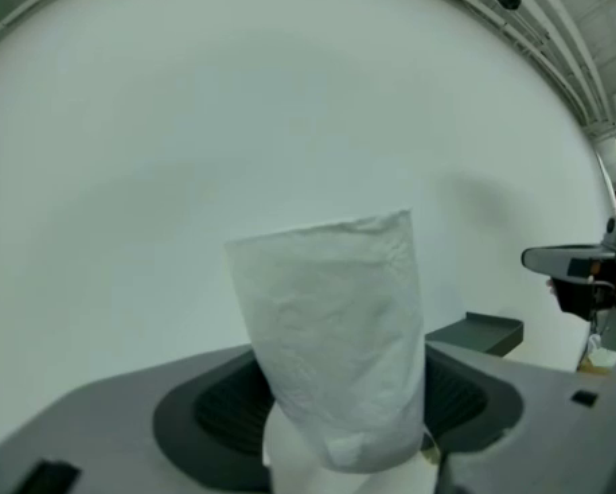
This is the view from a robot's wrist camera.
Distance of the roll at (335, 331) from camera < 5cm? Reply YES or NO.

NO

is pixel (462, 388) further away than 3cm from cam
Reply YES or NO.

YES

How far does the camera sit from pixel (315, 370)?

About 7.7cm

What's the distance from my viewpoint to pixel (487, 365)?

About 5.5cm

